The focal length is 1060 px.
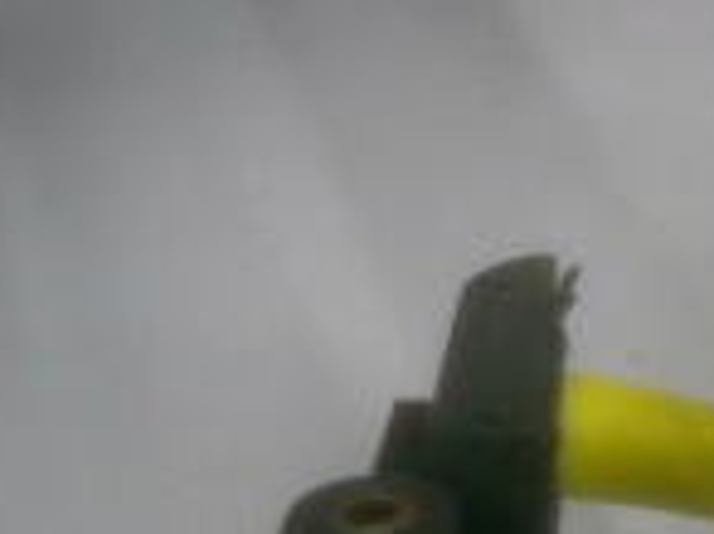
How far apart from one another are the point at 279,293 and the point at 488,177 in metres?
0.041

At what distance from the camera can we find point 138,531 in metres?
0.163

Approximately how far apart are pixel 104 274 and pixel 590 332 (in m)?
0.084

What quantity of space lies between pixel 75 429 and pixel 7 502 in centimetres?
1.4

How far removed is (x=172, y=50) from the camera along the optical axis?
221 millimetres

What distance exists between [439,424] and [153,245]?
0.416 feet

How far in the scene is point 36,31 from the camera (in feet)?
0.759

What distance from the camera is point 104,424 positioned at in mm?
174

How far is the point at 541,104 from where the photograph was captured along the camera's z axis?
19.4 cm

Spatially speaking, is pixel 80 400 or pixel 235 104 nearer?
pixel 80 400

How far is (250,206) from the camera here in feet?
0.637

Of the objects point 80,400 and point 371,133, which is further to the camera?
point 371,133

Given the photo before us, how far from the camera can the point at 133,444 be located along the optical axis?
17.1 centimetres

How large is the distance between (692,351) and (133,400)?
0.088 metres

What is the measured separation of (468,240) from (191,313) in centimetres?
4.7

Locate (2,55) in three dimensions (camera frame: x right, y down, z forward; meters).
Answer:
(-0.069, -0.042, 0.229)

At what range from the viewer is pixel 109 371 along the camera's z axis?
180 millimetres

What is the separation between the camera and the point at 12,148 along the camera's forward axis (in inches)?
8.41

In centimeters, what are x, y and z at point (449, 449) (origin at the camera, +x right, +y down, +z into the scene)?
(0.6, 1.2, 7.2)

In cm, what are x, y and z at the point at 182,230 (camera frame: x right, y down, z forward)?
(-2.9, -0.6, 19.4)
